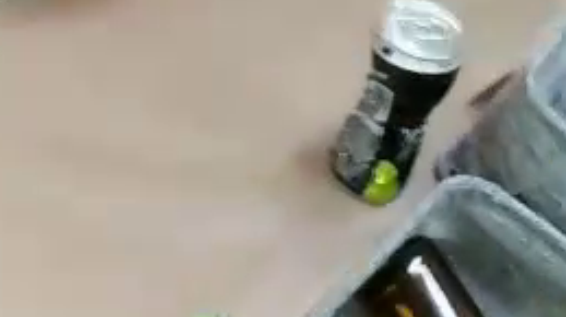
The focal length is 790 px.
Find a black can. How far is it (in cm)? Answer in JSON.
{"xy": [416, 55], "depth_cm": 42.6}
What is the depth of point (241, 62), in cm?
56.8
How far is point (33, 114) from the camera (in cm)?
48.9
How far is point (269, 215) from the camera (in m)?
0.491
